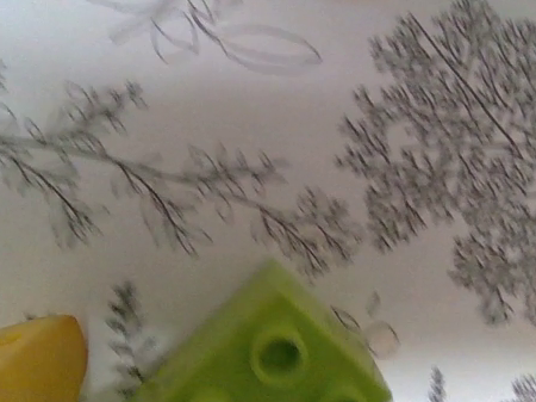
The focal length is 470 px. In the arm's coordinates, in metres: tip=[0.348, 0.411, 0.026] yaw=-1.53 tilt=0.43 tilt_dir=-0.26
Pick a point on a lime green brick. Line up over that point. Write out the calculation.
Lime green brick: pixel (254, 375)
Where the gripper would land: (316, 336)
Error right in the picture ≈ -0.013 m
Error up in the picture ≈ -0.001 m
Picture right, in the arm's axes = (cos(yaw), sin(yaw)) = (cos(-1.53), sin(-1.53)) = (0.041, -0.999)
Picture up, in the arm's axes = (-sin(yaw), cos(yaw)) = (0.999, 0.041)
Move = error right × picture right + error up × picture up = -0.013 × (0.041, -0.999) + (-0.001) × (0.999, 0.041) = (-0.002, 0.013) m
Goal = tip + move = (0.348, 0.411) + (-0.002, 0.013) = (0.346, 0.424) m
Length of the move = √((-0.002)² + 0.013²) = 0.013 m
Lined up before moving (within 0.02 m)? 0.013 < 0.02, so yes
